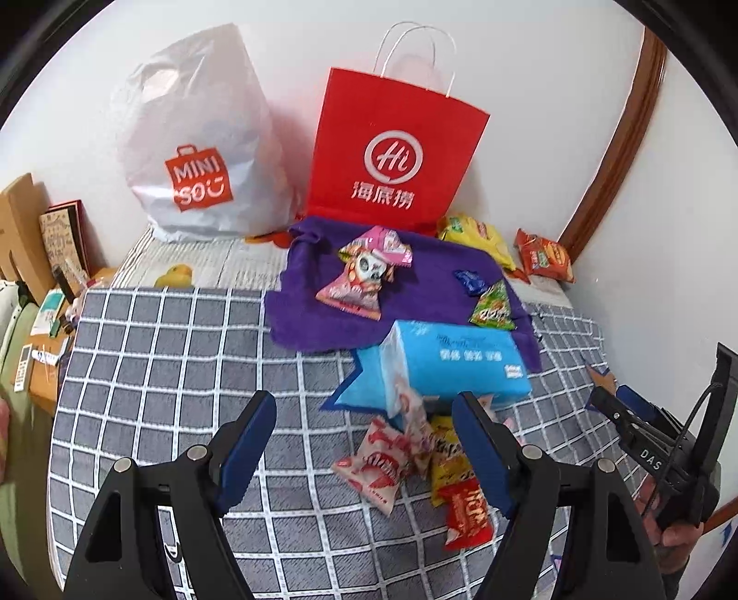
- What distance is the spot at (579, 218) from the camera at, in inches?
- 22.3 in.
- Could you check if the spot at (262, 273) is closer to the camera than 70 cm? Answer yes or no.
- Yes.
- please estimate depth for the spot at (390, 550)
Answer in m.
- 0.182 m.
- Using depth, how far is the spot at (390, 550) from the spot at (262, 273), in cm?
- 35.2 cm.
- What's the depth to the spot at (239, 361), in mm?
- 268 mm.
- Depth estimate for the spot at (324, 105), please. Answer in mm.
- 287 mm.
